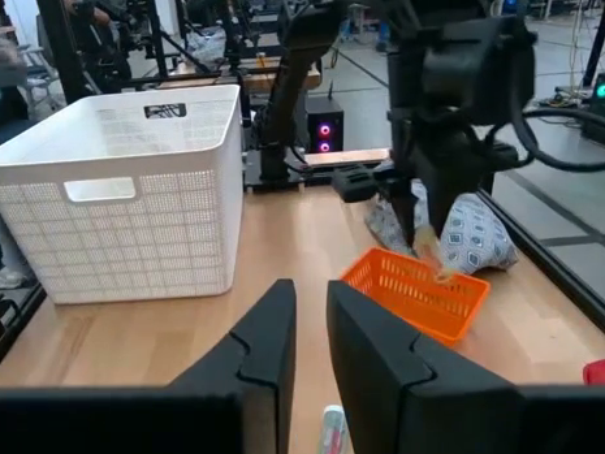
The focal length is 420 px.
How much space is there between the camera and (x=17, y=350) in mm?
493

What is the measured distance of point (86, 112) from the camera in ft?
2.395

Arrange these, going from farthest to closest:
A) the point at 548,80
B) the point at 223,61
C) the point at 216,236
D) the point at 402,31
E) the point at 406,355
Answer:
1. the point at 548,80
2. the point at 223,61
3. the point at 216,236
4. the point at 402,31
5. the point at 406,355

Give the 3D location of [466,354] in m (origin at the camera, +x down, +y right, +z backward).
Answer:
(0.141, 0.181, -0.478)

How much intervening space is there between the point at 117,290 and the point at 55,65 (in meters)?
0.448

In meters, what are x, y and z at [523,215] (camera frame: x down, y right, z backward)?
(-0.065, 1.208, -2.388)

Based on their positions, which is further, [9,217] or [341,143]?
[341,143]

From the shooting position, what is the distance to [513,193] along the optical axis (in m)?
2.611

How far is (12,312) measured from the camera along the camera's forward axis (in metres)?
0.526

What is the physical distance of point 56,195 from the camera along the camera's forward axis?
0.470 m

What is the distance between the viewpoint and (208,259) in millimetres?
539

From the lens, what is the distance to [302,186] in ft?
2.837

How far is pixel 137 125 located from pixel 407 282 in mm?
564

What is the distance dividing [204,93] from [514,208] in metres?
2.172

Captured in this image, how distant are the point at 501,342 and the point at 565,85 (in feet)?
15.724

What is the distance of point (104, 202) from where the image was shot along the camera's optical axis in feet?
1.572

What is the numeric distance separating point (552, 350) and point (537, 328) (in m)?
0.034

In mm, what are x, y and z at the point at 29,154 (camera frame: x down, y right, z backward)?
(-100, -375, -551)

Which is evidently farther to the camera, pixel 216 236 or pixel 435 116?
pixel 216 236

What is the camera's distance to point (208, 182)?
0.479 m

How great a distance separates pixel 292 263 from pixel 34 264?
1.151ft

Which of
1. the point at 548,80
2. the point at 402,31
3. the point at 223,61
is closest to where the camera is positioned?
the point at 402,31

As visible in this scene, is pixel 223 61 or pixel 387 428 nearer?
pixel 387 428
